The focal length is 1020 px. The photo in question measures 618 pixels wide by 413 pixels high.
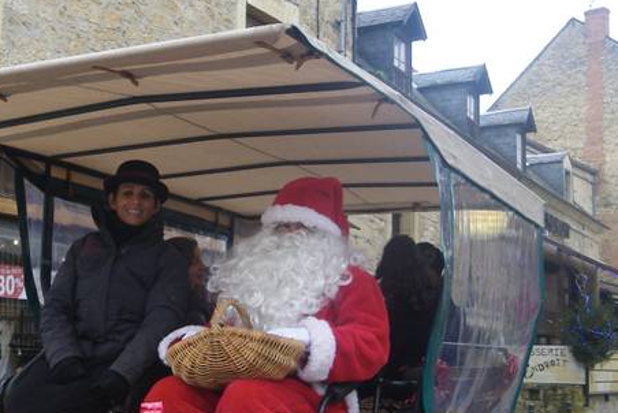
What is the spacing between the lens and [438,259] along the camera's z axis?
5.64 metres

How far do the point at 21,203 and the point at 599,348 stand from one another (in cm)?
1622

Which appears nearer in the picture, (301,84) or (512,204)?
(301,84)

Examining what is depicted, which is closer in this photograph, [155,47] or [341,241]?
[155,47]

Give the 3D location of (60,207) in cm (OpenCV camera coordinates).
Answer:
(-134, 0, 540)

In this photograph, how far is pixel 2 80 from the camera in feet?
12.9

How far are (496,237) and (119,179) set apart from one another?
1.82m

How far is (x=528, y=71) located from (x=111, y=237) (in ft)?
132

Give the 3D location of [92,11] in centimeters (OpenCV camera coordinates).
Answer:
(-238, -214, 1097)

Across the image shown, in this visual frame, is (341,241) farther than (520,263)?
No

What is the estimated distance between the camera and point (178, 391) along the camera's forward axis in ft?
12.7

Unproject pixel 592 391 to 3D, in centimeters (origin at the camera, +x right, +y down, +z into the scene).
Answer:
(544, 356, 2012)

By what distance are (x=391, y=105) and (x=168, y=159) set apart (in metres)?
1.61

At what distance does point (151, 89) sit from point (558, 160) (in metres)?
32.3

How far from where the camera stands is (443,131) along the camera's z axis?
174 inches

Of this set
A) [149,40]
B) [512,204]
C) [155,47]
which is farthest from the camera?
[149,40]

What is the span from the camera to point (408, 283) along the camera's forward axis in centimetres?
532

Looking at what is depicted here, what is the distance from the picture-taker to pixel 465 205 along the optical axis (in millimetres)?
4401

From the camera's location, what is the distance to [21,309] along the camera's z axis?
1039cm

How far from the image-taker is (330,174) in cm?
586

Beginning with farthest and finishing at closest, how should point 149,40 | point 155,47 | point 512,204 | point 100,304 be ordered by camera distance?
point 149,40 → point 512,204 → point 100,304 → point 155,47

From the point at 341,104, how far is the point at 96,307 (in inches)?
54.2

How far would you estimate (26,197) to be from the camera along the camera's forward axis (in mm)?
5352
